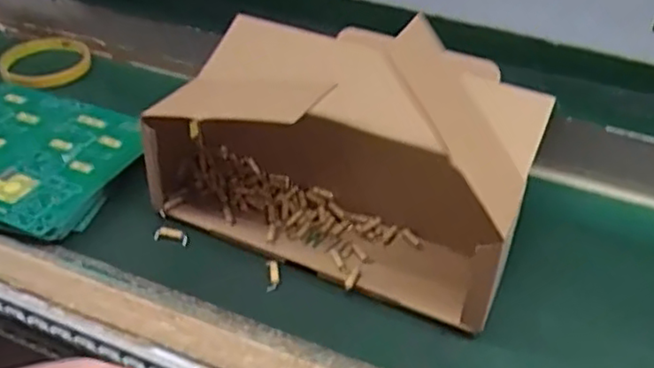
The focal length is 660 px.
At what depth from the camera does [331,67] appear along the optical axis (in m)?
0.533

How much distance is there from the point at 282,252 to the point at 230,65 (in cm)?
14.8

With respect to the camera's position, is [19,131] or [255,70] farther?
[19,131]

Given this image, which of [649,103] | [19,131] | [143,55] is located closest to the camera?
[19,131]

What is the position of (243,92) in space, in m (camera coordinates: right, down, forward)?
(-0.066, -0.073, 0.528)

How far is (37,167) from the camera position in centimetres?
53.3

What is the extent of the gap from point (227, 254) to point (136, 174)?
115 millimetres

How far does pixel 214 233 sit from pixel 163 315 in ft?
0.255

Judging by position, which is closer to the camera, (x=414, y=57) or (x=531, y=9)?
(x=414, y=57)

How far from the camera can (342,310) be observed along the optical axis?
0.461 metres

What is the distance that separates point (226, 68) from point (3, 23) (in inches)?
15.75

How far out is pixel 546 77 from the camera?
192.7 centimetres

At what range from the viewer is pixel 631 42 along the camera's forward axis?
1.795 m

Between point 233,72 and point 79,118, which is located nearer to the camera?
point 233,72

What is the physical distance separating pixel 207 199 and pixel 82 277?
109 millimetres

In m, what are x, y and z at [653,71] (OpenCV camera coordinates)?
(0.931, -0.321, 1.846)

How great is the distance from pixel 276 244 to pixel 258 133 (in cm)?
9.6

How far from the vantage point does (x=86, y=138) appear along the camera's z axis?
56.8 cm

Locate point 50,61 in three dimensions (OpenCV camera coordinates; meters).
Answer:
(-0.283, -0.126, 0.691)

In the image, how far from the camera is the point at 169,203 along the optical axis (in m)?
0.515

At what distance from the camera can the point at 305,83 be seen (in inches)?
20.88

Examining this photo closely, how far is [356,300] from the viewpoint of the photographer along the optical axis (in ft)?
1.506

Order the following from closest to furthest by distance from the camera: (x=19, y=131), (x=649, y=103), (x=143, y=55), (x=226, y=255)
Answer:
(x=226, y=255), (x=19, y=131), (x=143, y=55), (x=649, y=103)
